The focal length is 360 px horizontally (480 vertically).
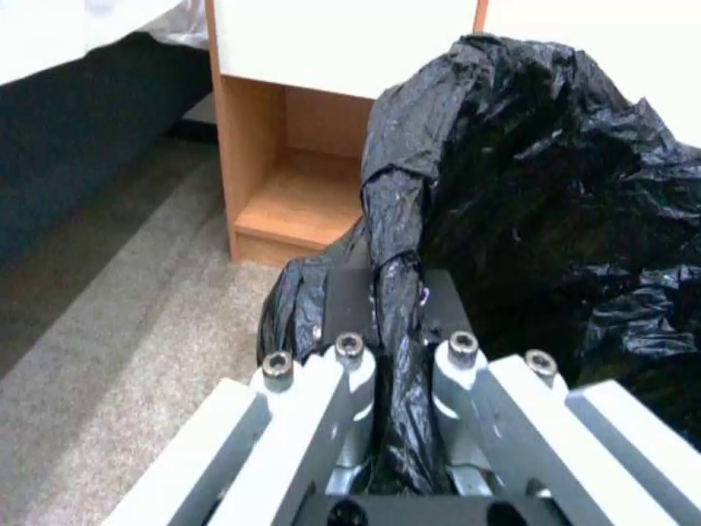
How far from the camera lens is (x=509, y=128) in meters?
0.151

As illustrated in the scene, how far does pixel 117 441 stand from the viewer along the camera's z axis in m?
0.469

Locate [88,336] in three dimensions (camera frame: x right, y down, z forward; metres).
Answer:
(-0.426, 0.091, 0.576)

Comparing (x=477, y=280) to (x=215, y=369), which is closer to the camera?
(x=477, y=280)

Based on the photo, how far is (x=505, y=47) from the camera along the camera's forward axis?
0.450ft

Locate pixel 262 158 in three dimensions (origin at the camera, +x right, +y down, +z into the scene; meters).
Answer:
(-0.186, -0.167, 0.762)

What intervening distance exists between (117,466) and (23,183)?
0.910 feet

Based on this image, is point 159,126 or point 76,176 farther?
point 159,126

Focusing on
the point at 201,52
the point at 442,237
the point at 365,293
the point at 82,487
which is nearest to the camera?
the point at 365,293

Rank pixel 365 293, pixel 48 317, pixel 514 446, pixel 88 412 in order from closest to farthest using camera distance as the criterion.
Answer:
pixel 514 446
pixel 365 293
pixel 88 412
pixel 48 317

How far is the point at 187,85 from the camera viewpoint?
26.82 inches

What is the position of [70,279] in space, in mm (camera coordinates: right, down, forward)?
(-519, 24, 655)

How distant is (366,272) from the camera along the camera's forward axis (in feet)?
0.393

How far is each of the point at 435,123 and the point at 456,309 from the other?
45 mm

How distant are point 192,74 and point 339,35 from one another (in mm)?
360

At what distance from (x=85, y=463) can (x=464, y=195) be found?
1.732 ft

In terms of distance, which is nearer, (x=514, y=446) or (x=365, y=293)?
(x=514, y=446)

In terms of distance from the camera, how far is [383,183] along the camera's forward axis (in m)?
0.111

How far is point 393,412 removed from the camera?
0.299 feet

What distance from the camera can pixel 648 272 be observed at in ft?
0.594

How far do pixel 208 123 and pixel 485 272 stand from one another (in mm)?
1033

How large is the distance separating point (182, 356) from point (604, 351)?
553 millimetres

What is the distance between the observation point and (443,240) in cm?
16.7
